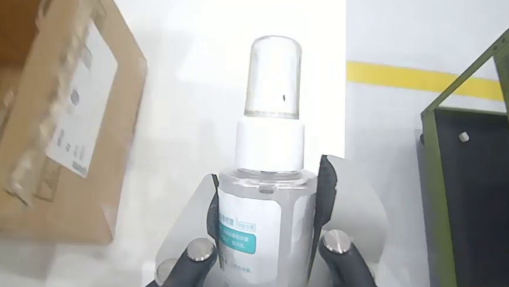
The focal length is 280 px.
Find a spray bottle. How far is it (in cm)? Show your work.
Position in the image: (267, 197)
Edge pixels: (219, 197), (314, 204)
Span in the image = sqrt((314 - 219)**2 + (204 - 197)**2) = 95 px
Real span ~ 3.6 cm
Distance from the camera = focal length * real span / span in the image = 280 * 3.6 / 95 = 10.6 cm
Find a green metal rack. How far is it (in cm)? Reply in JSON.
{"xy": [498, 229], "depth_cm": 80.8}
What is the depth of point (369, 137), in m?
1.014
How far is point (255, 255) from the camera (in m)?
0.102
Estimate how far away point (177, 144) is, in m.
0.336
